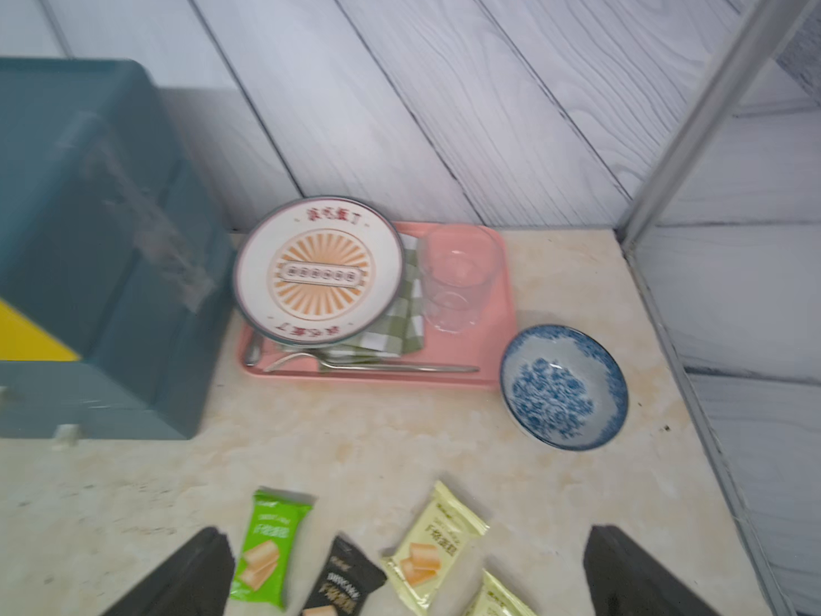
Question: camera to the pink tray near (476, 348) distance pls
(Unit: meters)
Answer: 0.42

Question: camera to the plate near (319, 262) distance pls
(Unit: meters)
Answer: 0.46

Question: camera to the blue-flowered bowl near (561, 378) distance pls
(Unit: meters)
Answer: 0.39

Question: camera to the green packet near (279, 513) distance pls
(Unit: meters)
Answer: 0.32

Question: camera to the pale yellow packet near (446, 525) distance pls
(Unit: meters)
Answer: 0.32

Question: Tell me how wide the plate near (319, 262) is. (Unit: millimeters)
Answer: 191

